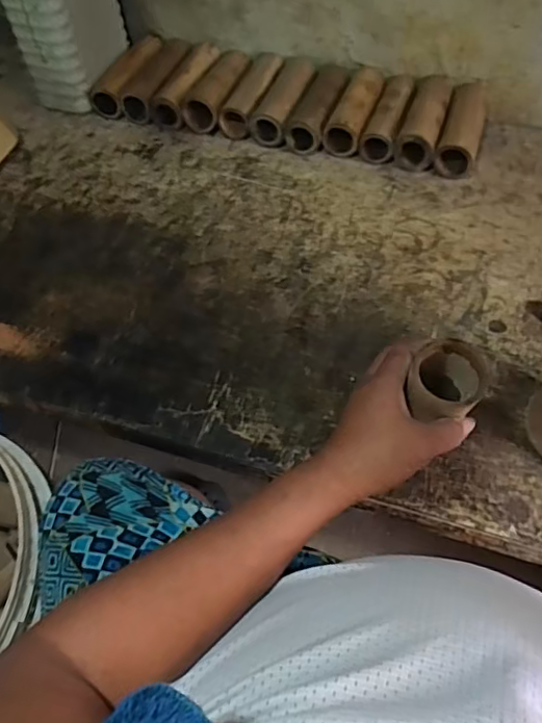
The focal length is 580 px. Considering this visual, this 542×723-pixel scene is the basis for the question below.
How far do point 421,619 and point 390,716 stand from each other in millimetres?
69

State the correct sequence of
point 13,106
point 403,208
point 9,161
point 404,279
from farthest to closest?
point 13,106 > point 9,161 > point 403,208 > point 404,279

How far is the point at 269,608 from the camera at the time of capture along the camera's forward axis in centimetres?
40.0

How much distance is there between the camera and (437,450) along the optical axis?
43.6cm

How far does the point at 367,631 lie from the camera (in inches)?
13.40

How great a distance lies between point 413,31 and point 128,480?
0.766 meters

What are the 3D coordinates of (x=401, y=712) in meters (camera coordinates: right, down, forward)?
(0.064, 0.173, 0.286)

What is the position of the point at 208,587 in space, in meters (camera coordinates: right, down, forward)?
(-0.041, 0.150, 0.388)

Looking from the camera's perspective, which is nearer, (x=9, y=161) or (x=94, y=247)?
(x=94, y=247)

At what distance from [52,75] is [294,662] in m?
0.936

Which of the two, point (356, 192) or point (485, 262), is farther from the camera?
point (356, 192)

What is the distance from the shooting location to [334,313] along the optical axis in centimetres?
71.4

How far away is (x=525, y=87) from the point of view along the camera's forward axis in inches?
34.39

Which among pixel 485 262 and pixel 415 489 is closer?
pixel 415 489

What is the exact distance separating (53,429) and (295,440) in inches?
31.86

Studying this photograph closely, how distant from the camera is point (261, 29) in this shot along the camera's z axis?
0.963 metres

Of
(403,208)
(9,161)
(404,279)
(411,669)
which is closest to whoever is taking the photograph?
(411,669)

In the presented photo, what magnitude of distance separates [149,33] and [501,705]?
1.099m

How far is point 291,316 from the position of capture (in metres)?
0.716

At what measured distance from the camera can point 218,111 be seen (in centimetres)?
90.2

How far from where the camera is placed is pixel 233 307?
729 millimetres

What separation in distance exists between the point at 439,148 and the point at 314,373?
0.403m

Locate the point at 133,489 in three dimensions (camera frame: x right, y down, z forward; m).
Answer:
(-0.141, 0.131, 0.600)
